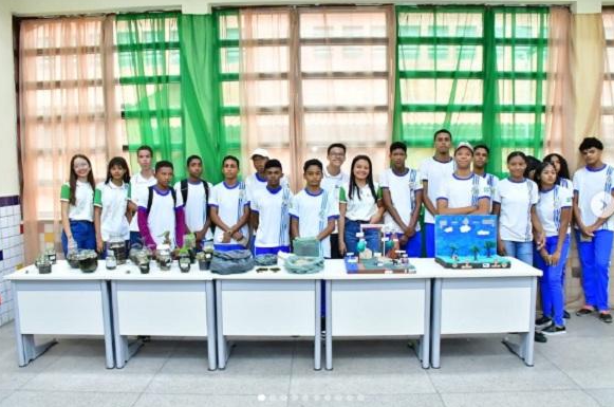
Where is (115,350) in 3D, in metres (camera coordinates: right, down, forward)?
(-1.37, 1.05, 3.06)

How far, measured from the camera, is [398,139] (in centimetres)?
420

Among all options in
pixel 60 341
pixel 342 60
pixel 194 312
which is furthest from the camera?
pixel 342 60

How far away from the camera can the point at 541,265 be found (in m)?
3.79

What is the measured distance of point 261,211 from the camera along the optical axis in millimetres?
3640

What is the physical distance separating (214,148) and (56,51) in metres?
1.91

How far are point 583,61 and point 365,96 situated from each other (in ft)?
7.07

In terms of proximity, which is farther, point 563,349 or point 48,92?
point 48,92

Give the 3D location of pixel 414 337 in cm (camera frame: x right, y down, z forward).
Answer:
(87, 108, 342)

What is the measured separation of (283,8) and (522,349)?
3.67m

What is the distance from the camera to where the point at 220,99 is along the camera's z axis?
4224mm

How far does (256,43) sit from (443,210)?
94.9 inches

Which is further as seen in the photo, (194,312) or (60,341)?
(60,341)

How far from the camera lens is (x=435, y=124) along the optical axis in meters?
4.20

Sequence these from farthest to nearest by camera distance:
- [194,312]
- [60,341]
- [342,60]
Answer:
[342,60] > [60,341] > [194,312]

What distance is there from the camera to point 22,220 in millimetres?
4396

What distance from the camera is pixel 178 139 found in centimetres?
428

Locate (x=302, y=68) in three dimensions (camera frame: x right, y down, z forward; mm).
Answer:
(-42, -1347, 4238)

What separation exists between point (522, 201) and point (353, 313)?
1.79 m

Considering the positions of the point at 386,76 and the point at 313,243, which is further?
the point at 386,76

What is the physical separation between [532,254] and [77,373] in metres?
3.69

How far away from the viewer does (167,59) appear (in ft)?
13.9

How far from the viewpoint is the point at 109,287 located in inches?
119
